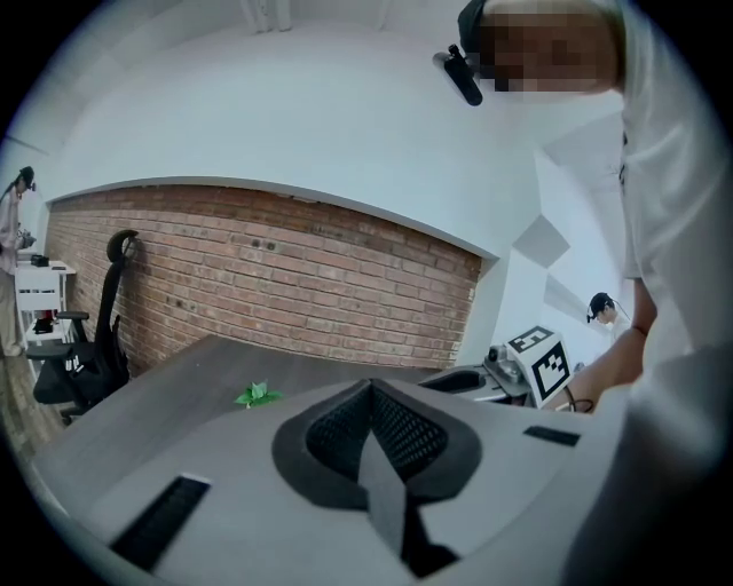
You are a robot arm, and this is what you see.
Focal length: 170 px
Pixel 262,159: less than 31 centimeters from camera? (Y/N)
N
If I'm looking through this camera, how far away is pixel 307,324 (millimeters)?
Close to 739 millimeters.
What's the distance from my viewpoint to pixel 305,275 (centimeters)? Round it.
Roughly 72 centimeters.
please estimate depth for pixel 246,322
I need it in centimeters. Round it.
Roughly 69 centimeters.
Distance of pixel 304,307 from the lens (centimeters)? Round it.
I'd say 73 centimeters.
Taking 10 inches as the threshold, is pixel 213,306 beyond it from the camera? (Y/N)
Y
